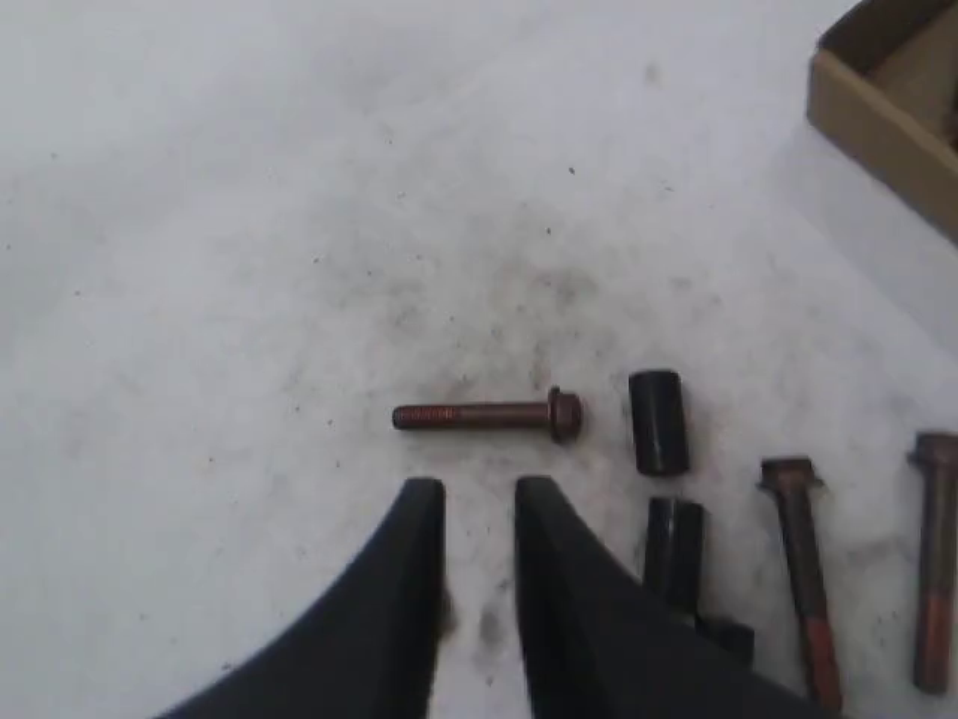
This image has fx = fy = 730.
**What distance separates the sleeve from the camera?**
0.270 m

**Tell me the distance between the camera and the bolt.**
0.297 m

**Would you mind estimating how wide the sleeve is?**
0.018 m

